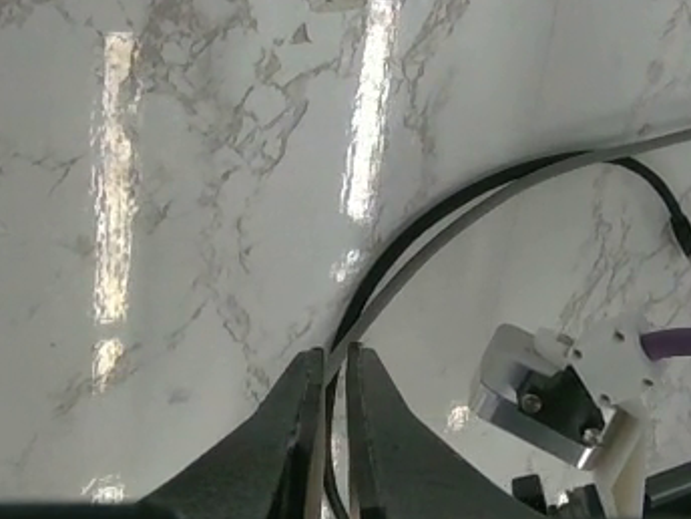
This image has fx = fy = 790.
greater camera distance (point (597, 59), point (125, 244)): point (597, 59)
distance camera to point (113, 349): 11.8 in
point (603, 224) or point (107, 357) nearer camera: point (107, 357)
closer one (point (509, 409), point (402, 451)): point (402, 451)
